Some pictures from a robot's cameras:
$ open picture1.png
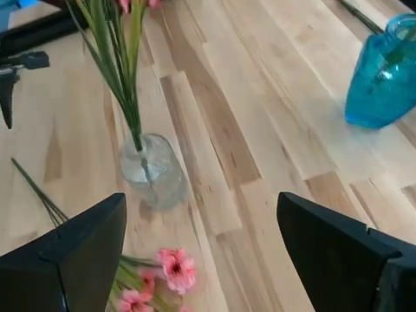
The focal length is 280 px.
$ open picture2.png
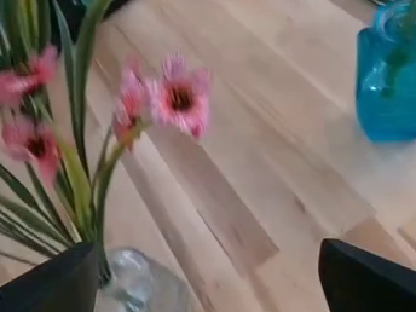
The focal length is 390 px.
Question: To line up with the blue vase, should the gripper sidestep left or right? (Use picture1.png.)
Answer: right

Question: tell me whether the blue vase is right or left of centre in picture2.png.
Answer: right

